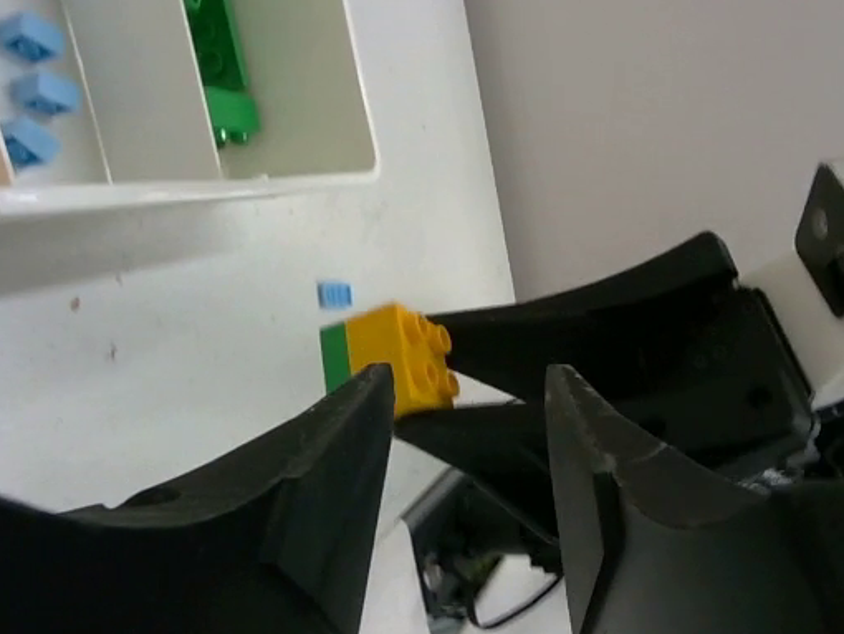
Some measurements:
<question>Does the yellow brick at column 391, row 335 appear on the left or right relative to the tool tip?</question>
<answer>Left</answer>
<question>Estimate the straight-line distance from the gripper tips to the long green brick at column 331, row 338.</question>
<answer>About 82 millimeters</answer>
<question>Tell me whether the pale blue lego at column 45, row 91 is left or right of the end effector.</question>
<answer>Left</answer>
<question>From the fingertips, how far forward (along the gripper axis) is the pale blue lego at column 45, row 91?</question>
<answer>About 141 millimeters</answer>
